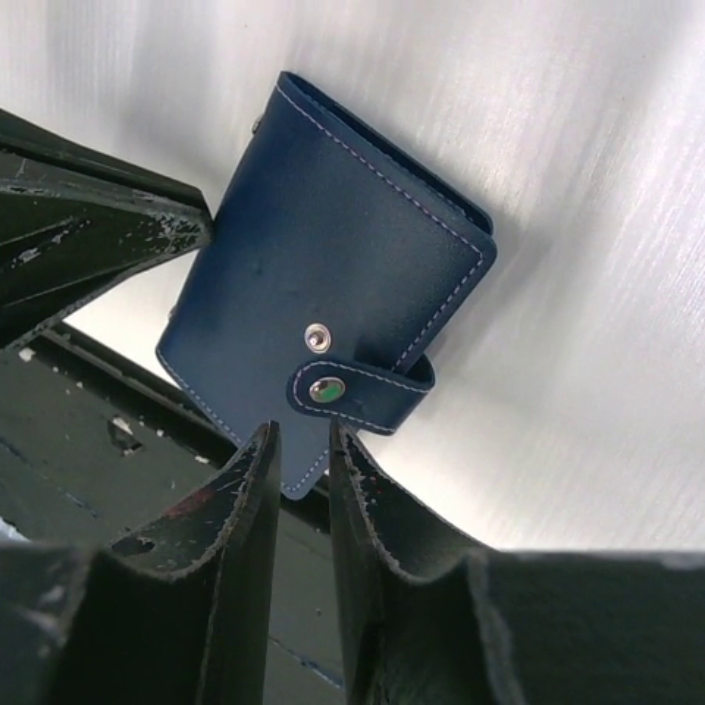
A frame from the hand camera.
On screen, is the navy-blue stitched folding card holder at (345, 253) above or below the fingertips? above
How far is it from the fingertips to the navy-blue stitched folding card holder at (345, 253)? 50 mm
